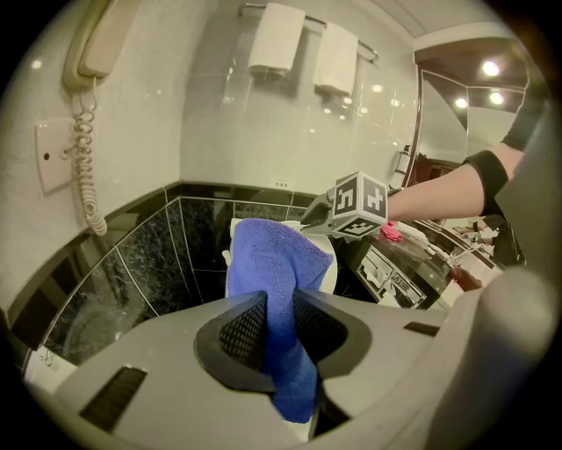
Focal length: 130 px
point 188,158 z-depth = 41.1 centimeters
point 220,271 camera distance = 68.5 centimeters
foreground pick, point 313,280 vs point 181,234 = point 313,280
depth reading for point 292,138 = 44.9 centimeters
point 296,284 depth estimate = 10.0 centimeters
